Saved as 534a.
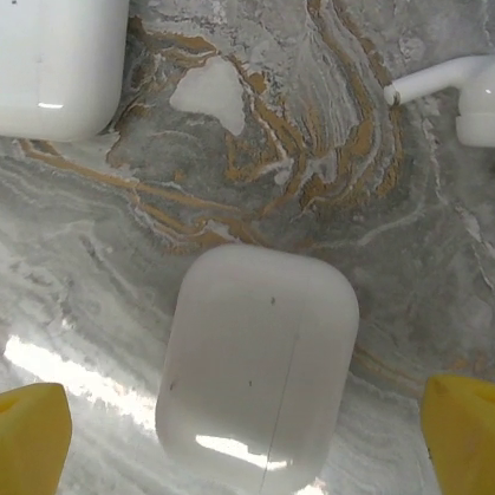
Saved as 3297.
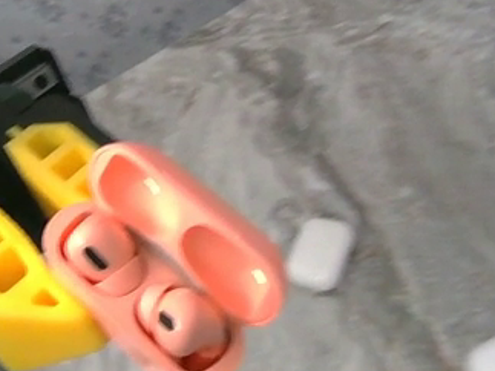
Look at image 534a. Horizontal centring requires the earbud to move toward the left.
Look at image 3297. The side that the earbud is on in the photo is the left.
